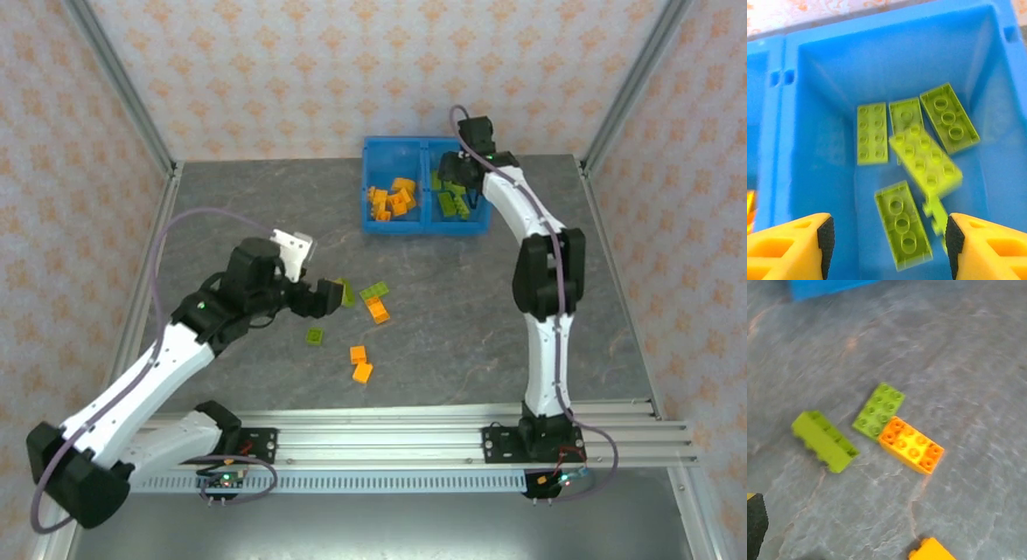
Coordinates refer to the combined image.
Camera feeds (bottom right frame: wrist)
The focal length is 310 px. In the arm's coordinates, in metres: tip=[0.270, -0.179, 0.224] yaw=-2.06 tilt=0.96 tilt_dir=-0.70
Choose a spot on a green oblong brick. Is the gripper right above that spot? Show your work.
Green oblong brick: at (824, 441)
Where the gripper would land: (836, 537)
Error right in the image ≈ -0.020 m
Error up in the image ≈ 0.080 m
Image right, in the arm's axes = (cos(yaw), sin(yaw)) = (cos(-2.06), sin(-2.06)) = (-0.470, -0.883)
Image up, in the arm's axes = (-sin(yaw), cos(yaw)) = (0.883, -0.470)
Move = error right × image right + error up × image up = -0.020 × (-0.470, -0.883) + 0.080 × (0.883, -0.470) = (0.080, -0.020) m
Goal = tip + move = (0.270, -0.179) + (0.080, -0.020) = (0.350, -0.199) m
Distance to move = √(0.080² + (-0.020)²) = 0.082 m
Lined up (within 0.02 m)? 0.082 ≥ 0.02, so no
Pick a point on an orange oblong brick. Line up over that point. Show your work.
Orange oblong brick: at (911, 444)
Where the gripper would land: (836, 537)
Error right in the image ≈ 0.067 m
Error up in the image ≈ 0.087 m
Image right, in the arm's axes = (cos(yaw), sin(yaw)) = (cos(-2.06), sin(-2.06)) = (-0.470, -0.883)
Image up, in the arm's axes = (-sin(yaw), cos(yaw)) = (0.883, -0.470)
Move = error right × image right + error up × image up = 0.067 × (-0.470, -0.883) + 0.087 × (0.883, -0.470) = (0.045, -0.100) m
Goal = tip + move = (0.270, -0.179) + (0.045, -0.100) = (0.315, -0.279) m
Distance to move = √(0.045² + (-0.100)²) = 0.110 m
Lined up before the move (within 0.02 m)? 0.110 ≥ 0.02, so no
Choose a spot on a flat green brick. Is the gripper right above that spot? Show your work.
Flat green brick: at (879, 411)
Where the gripper would land: (836, 537)
Error right in the image ≈ 0.034 m
Error up in the image ≈ 0.125 m
Image right, in the arm's axes = (cos(yaw), sin(yaw)) = (cos(-2.06), sin(-2.06)) = (-0.470, -0.883)
Image up, in the arm's axes = (-sin(yaw), cos(yaw)) = (0.883, -0.470)
Move = error right × image right + error up × image up = 0.034 × (-0.470, -0.883) + 0.125 × (0.883, -0.470) = (0.094, -0.089) m
Goal = tip + move = (0.270, -0.179) + (0.094, -0.089) = (0.364, -0.268) m
Distance to move = √(0.094² + (-0.089)²) = 0.129 m
Lined up (within 0.02 m)? 0.129 ≥ 0.02, so no
